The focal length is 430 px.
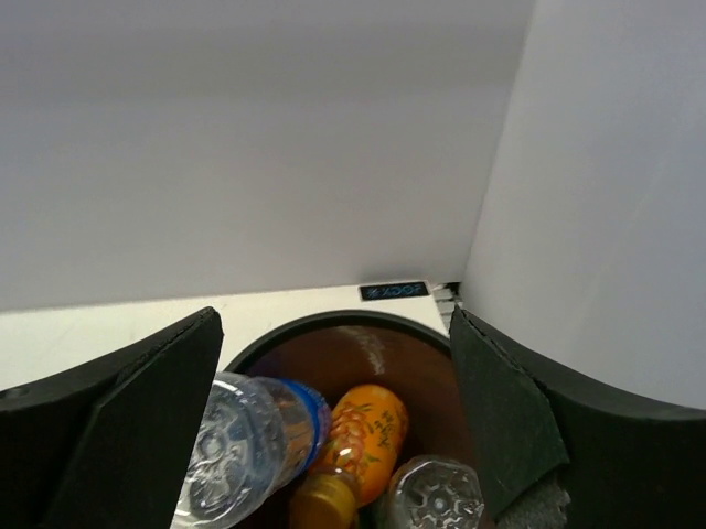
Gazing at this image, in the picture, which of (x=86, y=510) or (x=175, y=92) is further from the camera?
(x=175, y=92)

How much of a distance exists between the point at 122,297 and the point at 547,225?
593mm

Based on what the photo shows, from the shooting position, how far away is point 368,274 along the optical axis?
0.688 m

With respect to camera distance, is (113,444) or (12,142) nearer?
(113,444)

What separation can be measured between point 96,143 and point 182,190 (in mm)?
105

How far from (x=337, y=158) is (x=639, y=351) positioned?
1.254 feet

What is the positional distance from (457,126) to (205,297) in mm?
441

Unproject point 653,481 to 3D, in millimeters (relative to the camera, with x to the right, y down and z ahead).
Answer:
(38, 26, 53)

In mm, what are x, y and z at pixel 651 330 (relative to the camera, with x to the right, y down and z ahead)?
(232, 46, 332)

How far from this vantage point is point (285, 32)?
0.444 meters

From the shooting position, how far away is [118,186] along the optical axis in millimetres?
530

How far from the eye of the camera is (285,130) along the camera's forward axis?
0.512 m

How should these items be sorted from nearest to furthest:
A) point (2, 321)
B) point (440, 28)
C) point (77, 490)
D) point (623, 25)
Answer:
point (77, 490) → point (623, 25) → point (440, 28) → point (2, 321)

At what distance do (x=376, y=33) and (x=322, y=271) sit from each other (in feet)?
1.112

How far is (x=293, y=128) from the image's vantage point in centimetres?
51.2

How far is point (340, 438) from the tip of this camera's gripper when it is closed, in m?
0.192

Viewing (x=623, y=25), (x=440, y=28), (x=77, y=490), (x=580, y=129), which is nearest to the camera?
(x=77, y=490)

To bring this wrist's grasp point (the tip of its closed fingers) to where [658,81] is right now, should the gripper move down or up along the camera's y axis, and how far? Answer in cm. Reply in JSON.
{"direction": "up", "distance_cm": 15.5}

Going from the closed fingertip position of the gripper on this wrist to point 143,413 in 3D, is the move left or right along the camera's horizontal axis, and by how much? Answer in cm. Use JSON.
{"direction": "left", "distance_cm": 4.0}

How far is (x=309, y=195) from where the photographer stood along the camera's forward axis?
575 mm

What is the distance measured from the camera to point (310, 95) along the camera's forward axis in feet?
1.604

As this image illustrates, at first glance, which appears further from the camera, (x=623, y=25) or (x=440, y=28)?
(x=440, y=28)

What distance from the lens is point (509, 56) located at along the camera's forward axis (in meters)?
0.488

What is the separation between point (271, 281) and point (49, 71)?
0.370m

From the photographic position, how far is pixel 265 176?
1.802 ft

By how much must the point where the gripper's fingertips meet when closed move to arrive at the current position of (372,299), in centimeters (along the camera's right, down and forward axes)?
(3.6, 2.7, 52.7)

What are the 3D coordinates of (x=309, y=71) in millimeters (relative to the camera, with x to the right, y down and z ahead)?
(-48, -220, 472)
